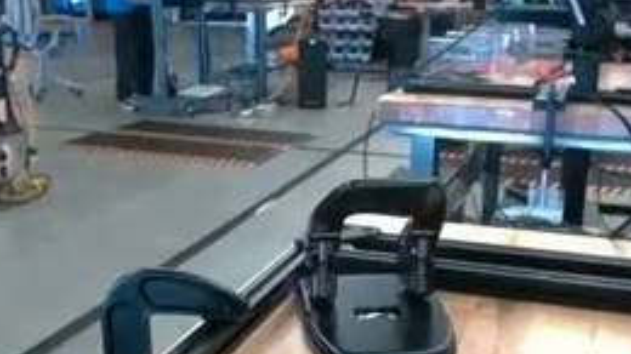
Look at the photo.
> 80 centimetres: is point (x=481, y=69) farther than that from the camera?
yes
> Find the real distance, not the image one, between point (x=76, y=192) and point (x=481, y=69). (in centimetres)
277.7 centimetres
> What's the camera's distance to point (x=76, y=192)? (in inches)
162.6 inches
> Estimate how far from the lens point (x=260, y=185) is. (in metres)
4.212 metres
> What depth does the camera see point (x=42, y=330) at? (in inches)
98.4 inches
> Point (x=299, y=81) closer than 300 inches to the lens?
yes
